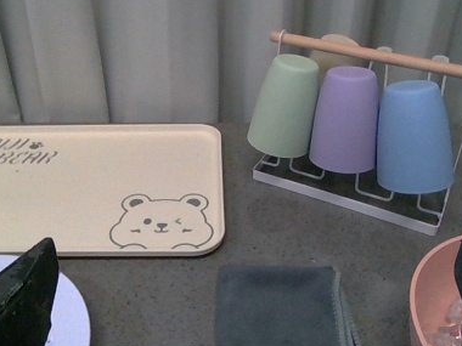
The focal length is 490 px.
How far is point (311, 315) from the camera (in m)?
0.439
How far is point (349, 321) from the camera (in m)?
0.433
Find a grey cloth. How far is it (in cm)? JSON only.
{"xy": [286, 335], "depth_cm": 42.2}
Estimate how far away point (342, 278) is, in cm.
49.0
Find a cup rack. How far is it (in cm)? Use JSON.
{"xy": [356, 193], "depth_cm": 59.8}
